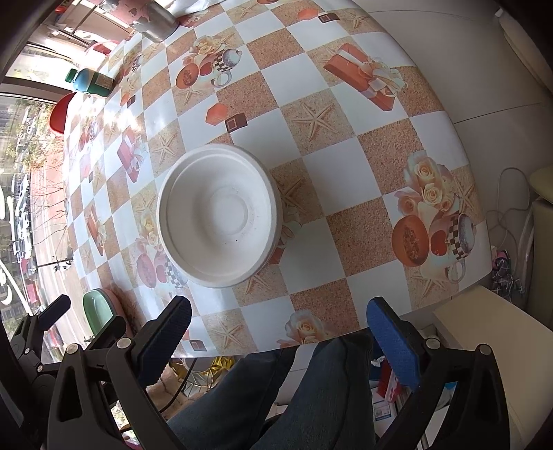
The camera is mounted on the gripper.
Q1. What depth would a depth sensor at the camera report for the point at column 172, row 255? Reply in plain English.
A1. It's about 19.0 cm away.

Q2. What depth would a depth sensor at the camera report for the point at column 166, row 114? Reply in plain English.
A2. It's about 23.1 cm away.

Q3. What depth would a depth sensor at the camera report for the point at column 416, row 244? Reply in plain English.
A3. It's about 17.7 cm away.

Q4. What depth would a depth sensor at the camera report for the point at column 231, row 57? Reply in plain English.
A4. It's about 20.2 cm away.

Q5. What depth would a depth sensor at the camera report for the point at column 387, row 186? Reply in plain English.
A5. It's about 18.0 cm away.

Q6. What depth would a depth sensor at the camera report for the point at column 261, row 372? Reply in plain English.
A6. It's about 39.9 cm away.

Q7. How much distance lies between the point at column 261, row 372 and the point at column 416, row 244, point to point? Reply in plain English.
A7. Around 40.5 cm, point to point.

